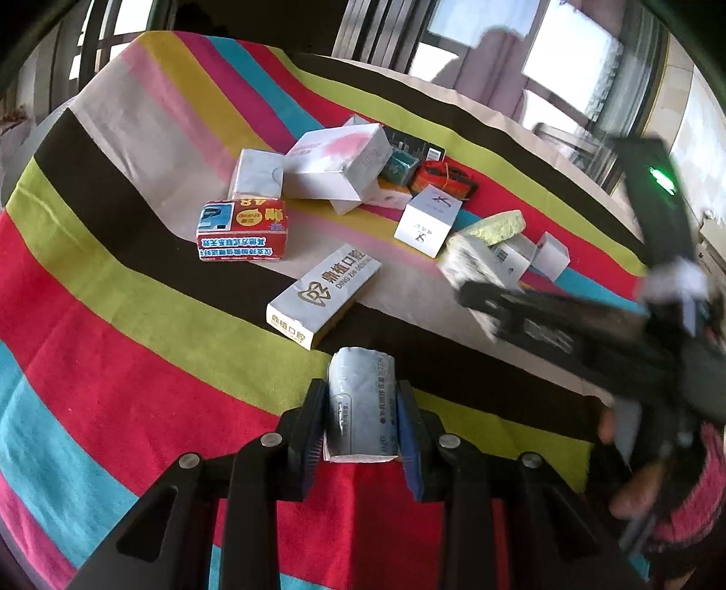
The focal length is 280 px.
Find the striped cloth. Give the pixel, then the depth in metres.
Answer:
[136,345], 0.114 metres

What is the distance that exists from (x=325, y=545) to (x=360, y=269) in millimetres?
155

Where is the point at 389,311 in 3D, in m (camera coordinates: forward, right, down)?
(0.178, 0.019, 0.000)

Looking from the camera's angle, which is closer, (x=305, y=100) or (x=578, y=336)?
(x=578, y=336)

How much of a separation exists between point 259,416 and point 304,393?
24 millimetres

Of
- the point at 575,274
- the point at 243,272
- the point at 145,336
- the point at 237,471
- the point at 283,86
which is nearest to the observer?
the point at 237,471

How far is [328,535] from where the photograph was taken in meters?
0.086

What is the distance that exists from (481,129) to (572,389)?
1.148ft

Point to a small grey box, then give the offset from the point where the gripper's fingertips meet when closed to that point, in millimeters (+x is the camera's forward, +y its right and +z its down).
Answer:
(362, 400), offset (-31, 2, -2)

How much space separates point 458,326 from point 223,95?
0.290 m

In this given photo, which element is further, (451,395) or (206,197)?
(206,197)

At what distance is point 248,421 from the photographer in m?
0.111

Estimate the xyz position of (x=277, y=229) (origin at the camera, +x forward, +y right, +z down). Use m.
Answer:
(0.165, -0.051, -0.051)

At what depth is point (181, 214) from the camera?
17.4 centimetres

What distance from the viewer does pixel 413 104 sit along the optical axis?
310mm

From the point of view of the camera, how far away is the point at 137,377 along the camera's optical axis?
104 mm

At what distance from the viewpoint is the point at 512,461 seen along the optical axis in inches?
2.66

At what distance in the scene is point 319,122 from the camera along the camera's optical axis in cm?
29.1

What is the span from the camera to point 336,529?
3.48 inches
